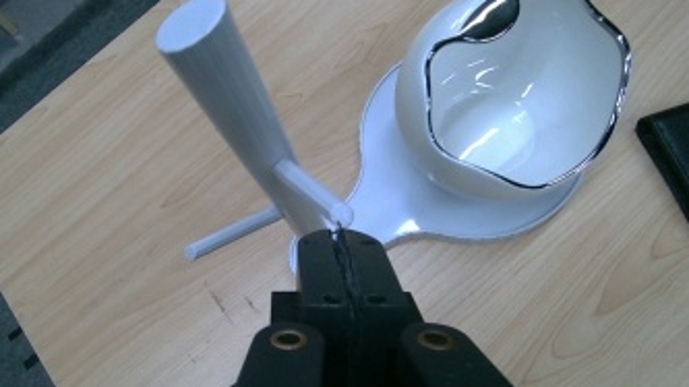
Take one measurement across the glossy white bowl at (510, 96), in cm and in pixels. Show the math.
Real size ~ 13.4 cm
Opposite edges: (396, 96), (623, 96)
Size in the image = 623 - 396 = 227 px
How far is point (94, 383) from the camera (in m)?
0.35
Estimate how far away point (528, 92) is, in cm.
32.8
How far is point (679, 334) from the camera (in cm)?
29.3
